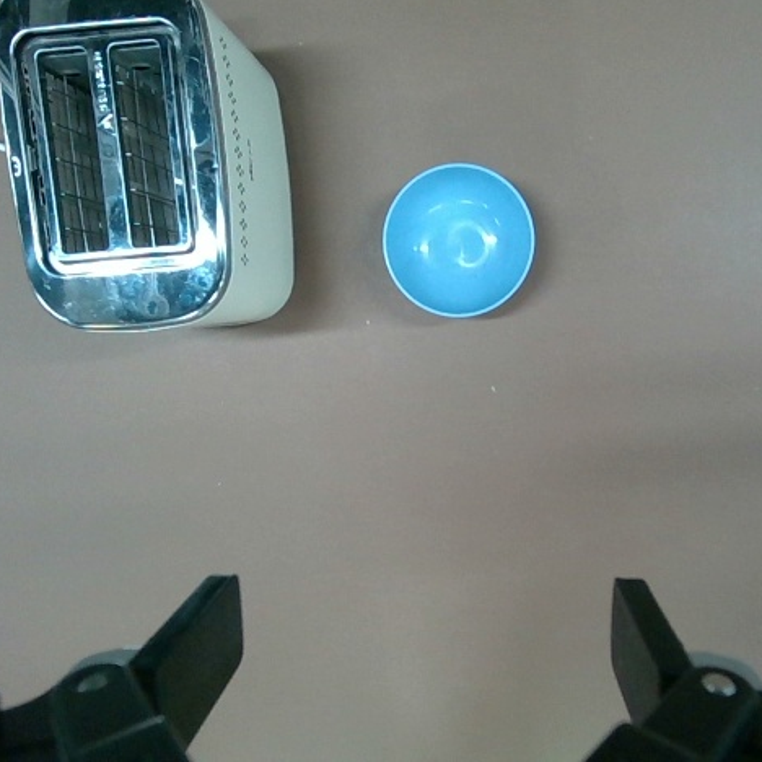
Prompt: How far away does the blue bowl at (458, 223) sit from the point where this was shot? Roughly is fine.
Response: I'd say 60 centimeters.

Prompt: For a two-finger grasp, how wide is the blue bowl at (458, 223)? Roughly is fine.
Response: 14 centimeters

